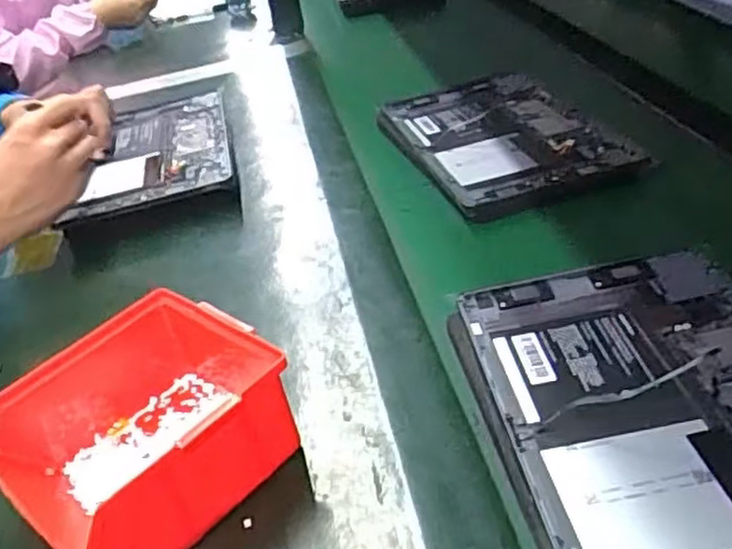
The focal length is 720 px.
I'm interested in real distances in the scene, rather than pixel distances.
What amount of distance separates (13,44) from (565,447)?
1.124m

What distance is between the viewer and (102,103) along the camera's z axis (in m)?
0.738

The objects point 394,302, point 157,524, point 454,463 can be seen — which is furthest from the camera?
point 394,302

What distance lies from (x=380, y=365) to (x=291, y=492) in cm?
10.1

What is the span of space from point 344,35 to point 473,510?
0.996m

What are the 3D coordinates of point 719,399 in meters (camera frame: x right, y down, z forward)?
(0.186, 0.066, 0.377)

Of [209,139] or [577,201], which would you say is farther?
[209,139]

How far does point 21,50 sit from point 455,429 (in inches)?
41.47

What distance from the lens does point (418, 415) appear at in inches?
16.00

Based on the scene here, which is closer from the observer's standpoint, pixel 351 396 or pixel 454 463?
pixel 454 463

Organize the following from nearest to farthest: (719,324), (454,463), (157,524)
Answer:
(157,524) → (454,463) → (719,324)

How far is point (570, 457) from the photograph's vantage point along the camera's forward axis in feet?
1.180

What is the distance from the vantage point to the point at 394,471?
378mm

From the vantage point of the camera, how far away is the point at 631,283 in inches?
18.34

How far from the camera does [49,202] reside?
0.578m

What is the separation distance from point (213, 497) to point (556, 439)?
176mm

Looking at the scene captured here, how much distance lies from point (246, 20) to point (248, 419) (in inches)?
40.32

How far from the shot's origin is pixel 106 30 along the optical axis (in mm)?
1229

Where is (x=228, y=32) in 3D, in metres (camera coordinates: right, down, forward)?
(-0.229, -0.403, 1.189)

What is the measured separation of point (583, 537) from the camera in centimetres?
32.2

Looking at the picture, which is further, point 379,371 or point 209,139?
point 209,139

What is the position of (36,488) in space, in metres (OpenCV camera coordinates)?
(-0.180, 0.117, 0.390)

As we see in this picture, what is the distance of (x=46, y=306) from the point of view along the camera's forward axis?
0.585 m
